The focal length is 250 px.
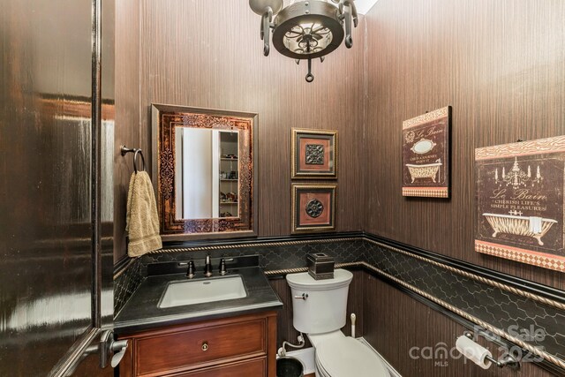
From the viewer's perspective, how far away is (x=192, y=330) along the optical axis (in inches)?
46.1

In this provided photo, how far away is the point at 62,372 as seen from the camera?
468 millimetres

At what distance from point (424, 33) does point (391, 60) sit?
0.27 metres

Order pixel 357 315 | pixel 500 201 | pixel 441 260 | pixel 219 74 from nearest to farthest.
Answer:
pixel 500 201 < pixel 441 260 < pixel 219 74 < pixel 357 315

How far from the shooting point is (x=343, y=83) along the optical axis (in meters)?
1.92

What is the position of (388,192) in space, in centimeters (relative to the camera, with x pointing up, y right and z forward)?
(-2, 75, 174)

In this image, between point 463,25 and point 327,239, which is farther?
point 327,239

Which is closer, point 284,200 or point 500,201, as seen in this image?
point 500,201

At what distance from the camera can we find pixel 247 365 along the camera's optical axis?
4.09ft

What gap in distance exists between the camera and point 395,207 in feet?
5.50

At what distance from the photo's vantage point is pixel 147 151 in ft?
5.09

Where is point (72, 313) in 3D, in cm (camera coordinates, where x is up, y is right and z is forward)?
(-26, -44, 52)

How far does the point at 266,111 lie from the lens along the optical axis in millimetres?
1749

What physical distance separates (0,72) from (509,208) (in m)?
1.53

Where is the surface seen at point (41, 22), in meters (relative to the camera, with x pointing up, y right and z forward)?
(0.29, -0.43, 0.44)

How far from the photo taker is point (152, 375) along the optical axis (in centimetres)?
112

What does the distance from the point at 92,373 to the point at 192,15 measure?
6.22ft

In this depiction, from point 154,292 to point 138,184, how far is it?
621 mm

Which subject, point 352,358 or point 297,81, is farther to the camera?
point 297,81

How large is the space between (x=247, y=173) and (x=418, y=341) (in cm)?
149

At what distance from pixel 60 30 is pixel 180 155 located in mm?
1134

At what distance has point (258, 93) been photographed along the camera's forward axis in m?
1.74

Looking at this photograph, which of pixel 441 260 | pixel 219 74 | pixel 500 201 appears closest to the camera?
pixel 500 201
